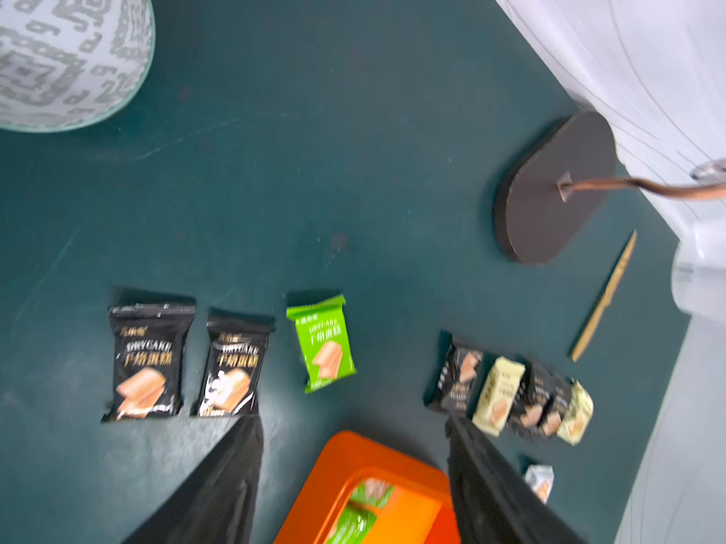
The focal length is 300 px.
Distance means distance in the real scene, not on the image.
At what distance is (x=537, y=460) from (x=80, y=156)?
592 mm

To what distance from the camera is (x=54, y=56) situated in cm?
17.9

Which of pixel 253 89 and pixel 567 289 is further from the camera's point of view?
pixel 567 289

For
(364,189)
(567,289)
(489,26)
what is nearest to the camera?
(364,189)

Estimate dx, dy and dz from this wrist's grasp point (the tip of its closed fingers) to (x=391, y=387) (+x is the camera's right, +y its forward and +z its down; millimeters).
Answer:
(31, 227, 65)

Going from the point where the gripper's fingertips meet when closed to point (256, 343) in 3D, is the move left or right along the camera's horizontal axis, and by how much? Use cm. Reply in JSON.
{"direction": "left", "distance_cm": 8.4}

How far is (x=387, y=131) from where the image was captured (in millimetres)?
286

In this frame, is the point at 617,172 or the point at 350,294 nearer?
the point at 350,294

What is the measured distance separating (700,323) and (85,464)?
0.912 meters

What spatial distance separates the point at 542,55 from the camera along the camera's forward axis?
1.151 feet

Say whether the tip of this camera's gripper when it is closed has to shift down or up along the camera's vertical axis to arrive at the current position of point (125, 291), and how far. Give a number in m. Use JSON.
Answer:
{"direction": "up", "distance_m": 0.035}

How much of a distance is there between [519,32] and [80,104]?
41.0 centimetres

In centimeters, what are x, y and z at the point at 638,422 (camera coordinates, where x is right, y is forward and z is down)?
(47.9, 55.0, 24.5)

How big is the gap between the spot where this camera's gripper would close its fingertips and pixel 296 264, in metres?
0.187

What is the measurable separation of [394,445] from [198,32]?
389 millimetres

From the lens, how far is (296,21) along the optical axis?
0.791 ft

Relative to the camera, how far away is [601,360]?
47.9 cm

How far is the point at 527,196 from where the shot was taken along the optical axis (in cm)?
34.6

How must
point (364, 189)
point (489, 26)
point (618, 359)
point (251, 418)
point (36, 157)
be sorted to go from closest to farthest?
point (251, 418)
point (36, 157)
point (364, 189)
point (489, 26)
point (618, 359)

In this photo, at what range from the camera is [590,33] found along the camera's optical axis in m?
0.329

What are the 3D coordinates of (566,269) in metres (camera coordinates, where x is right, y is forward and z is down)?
(0.274, 0.420, -0.003)

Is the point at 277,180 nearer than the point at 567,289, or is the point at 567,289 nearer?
the point at 277,180

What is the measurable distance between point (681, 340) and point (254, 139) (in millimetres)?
788

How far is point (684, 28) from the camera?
29.5 centimetres

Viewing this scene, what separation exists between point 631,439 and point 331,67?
0.720m

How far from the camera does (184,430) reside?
24.5 cm

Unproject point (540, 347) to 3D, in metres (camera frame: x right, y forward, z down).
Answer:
(0.237, 0.416, 0.093)
